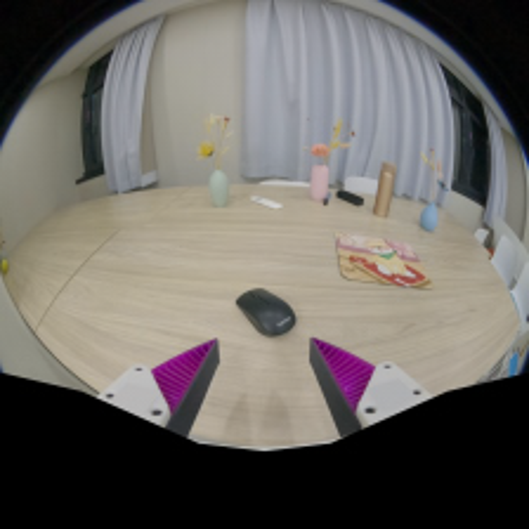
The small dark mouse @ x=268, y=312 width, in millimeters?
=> 55 mm.
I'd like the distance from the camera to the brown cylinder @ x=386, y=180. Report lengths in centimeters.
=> 61 cm.
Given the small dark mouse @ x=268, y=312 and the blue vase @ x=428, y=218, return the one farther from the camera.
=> The blue vase.
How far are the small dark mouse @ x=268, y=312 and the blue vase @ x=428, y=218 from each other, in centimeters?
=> 74 cm.
